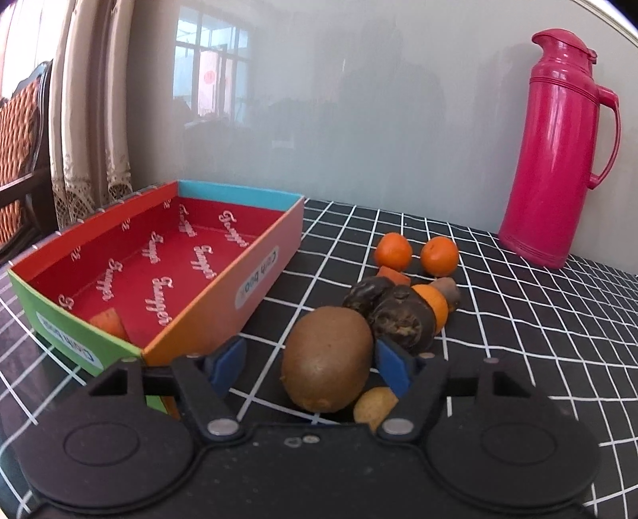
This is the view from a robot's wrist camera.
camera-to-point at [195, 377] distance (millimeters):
78
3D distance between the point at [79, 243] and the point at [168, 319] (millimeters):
118
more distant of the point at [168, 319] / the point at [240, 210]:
point at [240, 210]
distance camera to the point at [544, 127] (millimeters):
290
